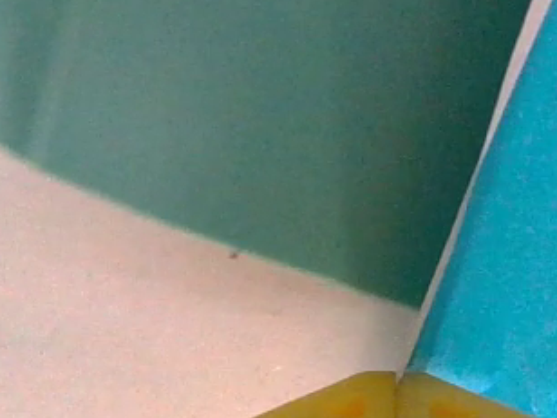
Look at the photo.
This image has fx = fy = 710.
<question>What's the distance to the point at column 519, row 313 from the camera position?
[a] 0.093 meters
[b] 0.176 meters</question>
<answer>[a] 0.093 meters</answer>
<question>Estimate how far from the lens the point at column 331, row 82 is.
[a] 0.094 meters
[b] 0.369 meters
[c] 0.234 meters
[d] 0.148 meters</question>
<answer>[a] 0.094 meters</answer>
<question>Say the depth of the point at column 118, row 38.
[a] 0.095 meters
[b] 0.155 meters</question>
<answer>[a] 0.095 meters</answer>
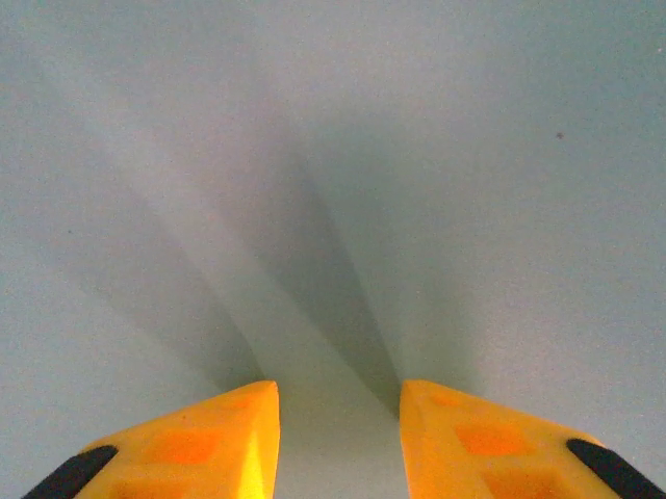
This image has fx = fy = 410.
<question>What's the distance to the point at column 286, row 68 from the camera position?
[a] 0.082 meters
[b] 0.143 meters</question>
<answer>[a] 0.082 meters</answer>
<question>Estimate how far from the lens the point at column 304, row 339 is.
[a] 0.209 meters
[b] 0.092 meters
[c] 0.139 meters</question>
<answer>[b] 0.092 meters</answer>
<question>Say the depth of the point at column 168, row 152.
[a] 0.187 meters
[b] 0.086 meters</question>
<answer>[b] 0.086 meters</answer>
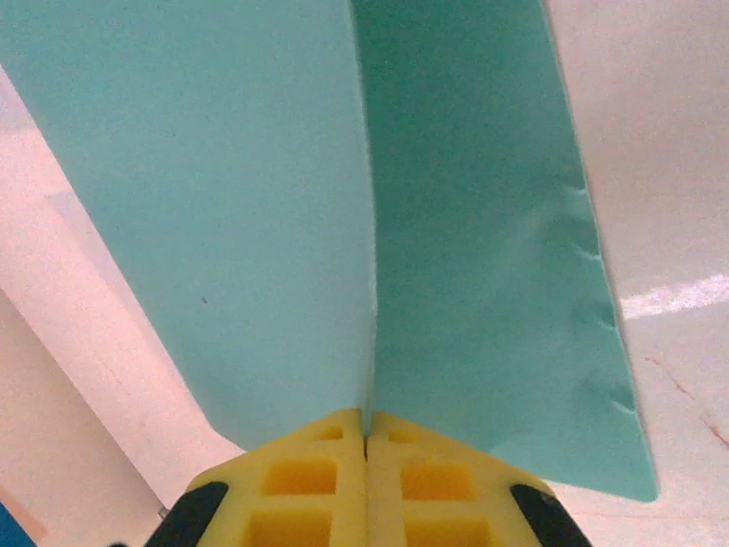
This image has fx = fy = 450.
<question>What's the distance to the point at column 82, row 434 from the camera position?
[a] 0.443 meters
[b] 0.896 meters
[c] 0.630 meters
[d] 1.275 meters</question>
<answer>[c] 0.630 meters</answer>
<question>Estimate how far from the lens the point at column 718, row 244 is.
[a] 0.055 meters
[b] 0.094 meters</question>
<answer>[b] 0.094 meters</answer>
<question>Say the depth of the point at column 84, row 155.
[a] 0.762 meters
[b] 0.432 meters
[c] 0.245 meters</question>
<answer>[c] 0.245 meters</answer>
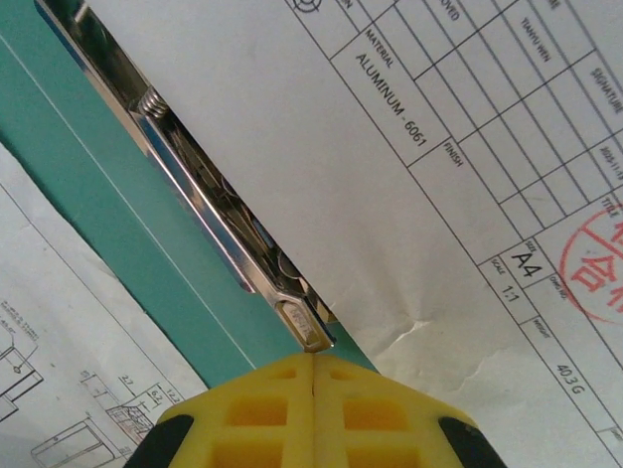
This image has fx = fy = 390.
<question>What's the distance to the point at column 411, row 340 from the camera position?
[a] 0.046 meters
[b] 0.093 meters</question>
<answer>[b] 0.093 meters</answer>
<question>Estimate how far from the lens the point at column 171, row 335 is.
[a] 0.121 meters
[b] 0.067 meters</question>
<answer>[a] 0.121 meters</answer>
<question>Say the depth of the point at column 44, row 53.
[a] 0.098 meters
[b] 0.195 meters
[c] 0.779 meters
[d] 0.390 meters</question>
<answer>[a] 0.098 meters</answer>
